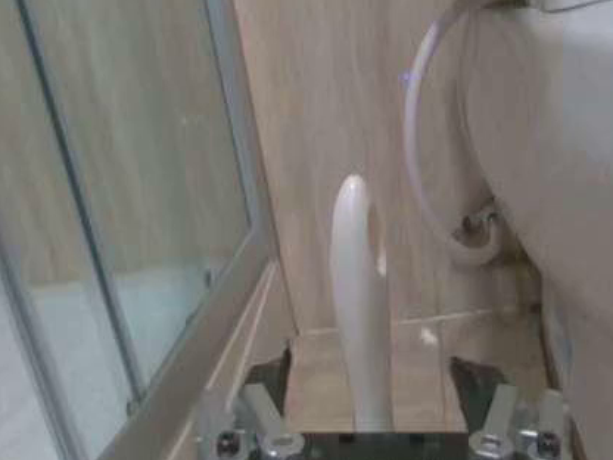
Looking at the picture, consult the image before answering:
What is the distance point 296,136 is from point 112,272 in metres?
0.331

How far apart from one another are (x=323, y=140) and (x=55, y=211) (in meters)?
0.399

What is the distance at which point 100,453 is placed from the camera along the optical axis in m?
0.448

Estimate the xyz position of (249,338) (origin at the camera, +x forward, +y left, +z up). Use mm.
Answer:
(714, 83, -119)

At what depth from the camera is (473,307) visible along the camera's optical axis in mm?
746

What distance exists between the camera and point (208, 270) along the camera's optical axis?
702 millimetres

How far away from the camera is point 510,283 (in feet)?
2.388

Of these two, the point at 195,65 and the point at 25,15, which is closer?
the point at 25,15

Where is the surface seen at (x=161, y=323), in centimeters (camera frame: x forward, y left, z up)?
(58.0, 16.9, -8.2)

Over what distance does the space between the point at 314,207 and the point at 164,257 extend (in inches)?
9.65

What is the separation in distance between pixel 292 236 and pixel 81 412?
394 mm

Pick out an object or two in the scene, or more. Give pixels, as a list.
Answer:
- thin white toilet brush handle (360,310)

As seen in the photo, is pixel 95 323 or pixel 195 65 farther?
pixel 195 65

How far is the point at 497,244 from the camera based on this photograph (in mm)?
698

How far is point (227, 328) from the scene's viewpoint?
68.3 cm

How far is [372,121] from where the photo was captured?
72.1 centimetres

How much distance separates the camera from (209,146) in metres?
0.719
